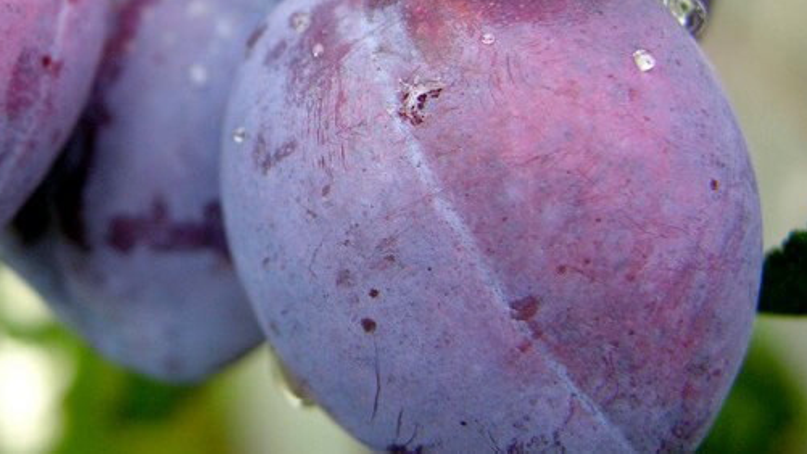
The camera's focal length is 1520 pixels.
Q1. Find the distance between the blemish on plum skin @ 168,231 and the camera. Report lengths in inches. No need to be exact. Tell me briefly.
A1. Depth: 5 in.

